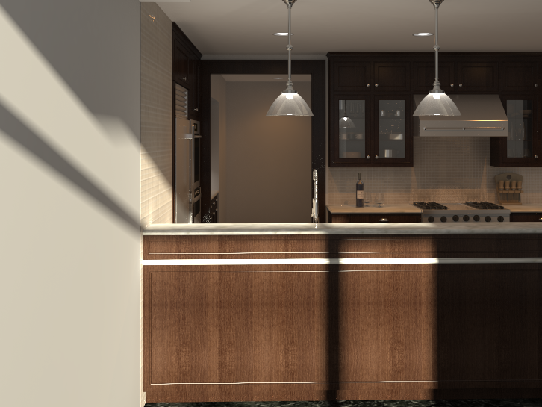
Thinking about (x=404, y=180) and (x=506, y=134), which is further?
(x=404, y=180)

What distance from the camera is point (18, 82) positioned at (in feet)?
6.78

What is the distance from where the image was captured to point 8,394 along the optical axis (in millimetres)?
2092

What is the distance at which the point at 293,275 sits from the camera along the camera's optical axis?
164 inches

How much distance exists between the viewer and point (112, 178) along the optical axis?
3.32 m

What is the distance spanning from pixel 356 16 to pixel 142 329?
8.92 feet

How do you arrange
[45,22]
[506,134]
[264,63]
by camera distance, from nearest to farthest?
[45,22], [506,134], [264,63]

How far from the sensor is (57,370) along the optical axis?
2.55m

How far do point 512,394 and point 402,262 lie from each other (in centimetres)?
113

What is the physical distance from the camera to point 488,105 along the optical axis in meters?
6.91

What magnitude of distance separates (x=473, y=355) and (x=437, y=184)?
3456mm

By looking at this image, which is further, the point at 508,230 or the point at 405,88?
the point at 405,88

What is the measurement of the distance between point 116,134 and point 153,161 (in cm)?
107

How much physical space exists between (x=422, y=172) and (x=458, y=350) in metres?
3.47

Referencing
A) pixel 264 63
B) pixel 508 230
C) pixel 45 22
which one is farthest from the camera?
pixel 264 63

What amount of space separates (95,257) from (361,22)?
313 cm

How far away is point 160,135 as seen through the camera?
4690 mm

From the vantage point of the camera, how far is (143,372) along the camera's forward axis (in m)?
4.22

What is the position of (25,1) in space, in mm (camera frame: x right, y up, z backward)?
(-796, 652, -2093)

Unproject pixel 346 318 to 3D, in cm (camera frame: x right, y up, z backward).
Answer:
(47, -71, -420)

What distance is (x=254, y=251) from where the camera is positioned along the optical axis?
416 centimetres

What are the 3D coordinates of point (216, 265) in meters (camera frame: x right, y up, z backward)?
(-0.33, -0.38, -4.16)

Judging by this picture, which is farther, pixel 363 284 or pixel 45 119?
pixel 363 284
